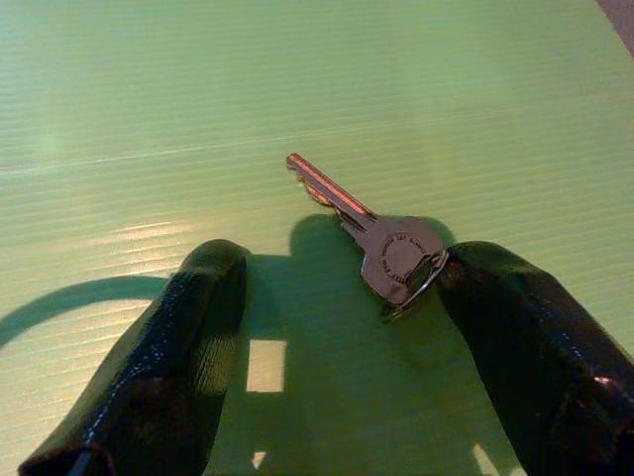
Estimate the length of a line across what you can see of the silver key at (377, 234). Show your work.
Physical span ≈ 5.3 cm
Edge pixels: (297, 154), (428, 285)
Span in the image = √((428 − 297)² + (285 − 154)²) = 185 px
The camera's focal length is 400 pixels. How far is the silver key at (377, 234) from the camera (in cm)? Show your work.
Depth = focal length × physical span ÷ span in the image = 400 × 5.3 ÷ 185 = 11.5 cm
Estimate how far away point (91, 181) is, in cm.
11.6
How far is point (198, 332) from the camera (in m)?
0.068
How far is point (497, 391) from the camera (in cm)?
7.9
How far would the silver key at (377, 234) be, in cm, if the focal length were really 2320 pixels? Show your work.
Depth = focal length × physical span ÷ span in the image = 2320 × 5.3 ÷ 185 = 66.5 cm
